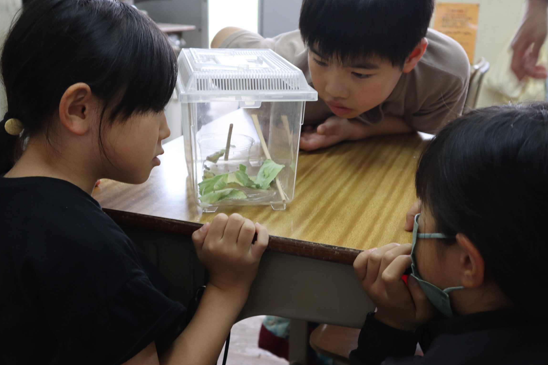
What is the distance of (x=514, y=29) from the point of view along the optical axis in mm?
2886

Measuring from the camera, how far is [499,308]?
61cm

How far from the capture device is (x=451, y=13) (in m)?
2.99

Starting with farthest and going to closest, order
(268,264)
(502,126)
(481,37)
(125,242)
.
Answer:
1. (481,37)
2. (268,264)
3. (125,242)
4. (502,126)

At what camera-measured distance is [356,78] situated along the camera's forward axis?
3.61 feet

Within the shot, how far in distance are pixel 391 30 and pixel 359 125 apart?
275mm

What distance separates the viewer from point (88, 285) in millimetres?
602

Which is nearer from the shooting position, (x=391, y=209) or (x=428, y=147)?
(x=428, y=147)

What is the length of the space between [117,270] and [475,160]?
0.44m

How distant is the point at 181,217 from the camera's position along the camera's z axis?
806 millimetres

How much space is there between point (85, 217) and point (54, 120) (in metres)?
0.15

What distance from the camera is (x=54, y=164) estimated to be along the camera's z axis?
69cm

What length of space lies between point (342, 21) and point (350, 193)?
371 millimetres

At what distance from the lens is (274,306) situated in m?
0.81

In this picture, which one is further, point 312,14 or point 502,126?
point 312,14

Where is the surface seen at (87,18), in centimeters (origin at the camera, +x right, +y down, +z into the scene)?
(-24, -21, 66)

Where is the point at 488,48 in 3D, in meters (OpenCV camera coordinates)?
(1.27, -0.79, 2.97)

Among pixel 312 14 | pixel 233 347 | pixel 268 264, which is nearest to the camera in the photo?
pixel 268 264

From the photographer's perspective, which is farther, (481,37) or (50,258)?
(481,37)

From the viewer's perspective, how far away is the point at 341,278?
758 millimetres

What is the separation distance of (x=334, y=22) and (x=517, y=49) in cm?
78

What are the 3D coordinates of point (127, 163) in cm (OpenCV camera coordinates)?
(-21, -3, 74)

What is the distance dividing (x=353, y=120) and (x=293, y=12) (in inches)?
82.2
